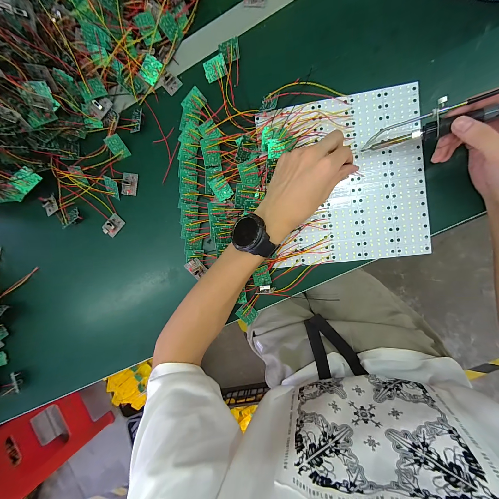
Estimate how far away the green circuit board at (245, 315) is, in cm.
34.5
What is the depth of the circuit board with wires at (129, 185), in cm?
36.8
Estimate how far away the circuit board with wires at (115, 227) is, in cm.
37.1
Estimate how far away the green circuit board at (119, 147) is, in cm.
36.2
